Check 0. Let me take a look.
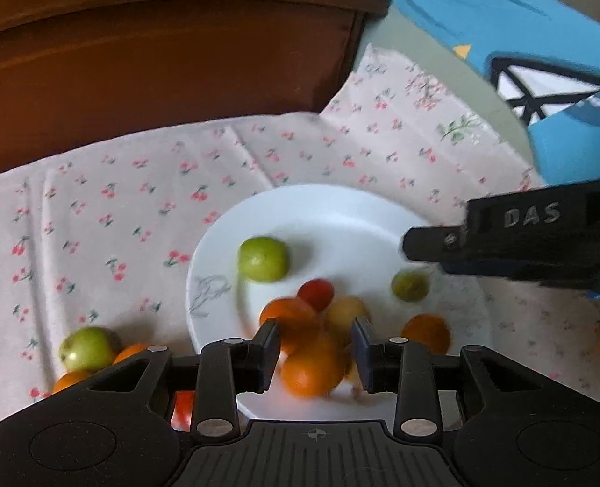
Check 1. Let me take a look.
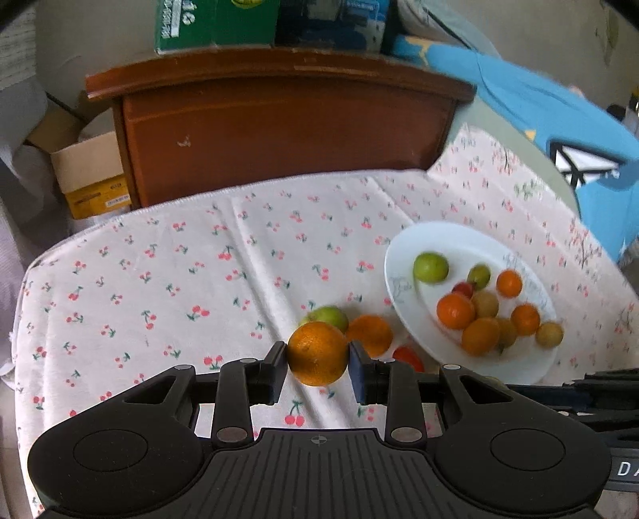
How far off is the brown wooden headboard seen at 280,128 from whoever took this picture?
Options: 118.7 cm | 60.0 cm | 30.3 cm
30.3 cm
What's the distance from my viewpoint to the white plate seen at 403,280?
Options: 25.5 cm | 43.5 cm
25.5 cm
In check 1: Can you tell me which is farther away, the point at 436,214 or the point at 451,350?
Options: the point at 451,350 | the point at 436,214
the point at 436,214
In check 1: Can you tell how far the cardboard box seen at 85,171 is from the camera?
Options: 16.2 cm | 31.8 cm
31.8 cm
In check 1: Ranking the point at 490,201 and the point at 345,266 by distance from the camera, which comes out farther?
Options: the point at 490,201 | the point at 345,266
the point at 490,201
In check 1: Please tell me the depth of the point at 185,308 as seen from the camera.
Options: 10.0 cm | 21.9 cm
21.9 cm
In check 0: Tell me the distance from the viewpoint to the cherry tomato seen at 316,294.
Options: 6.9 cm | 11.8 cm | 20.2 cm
20.2 cm
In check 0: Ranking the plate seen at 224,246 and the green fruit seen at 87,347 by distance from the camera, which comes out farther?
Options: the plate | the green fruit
the plate
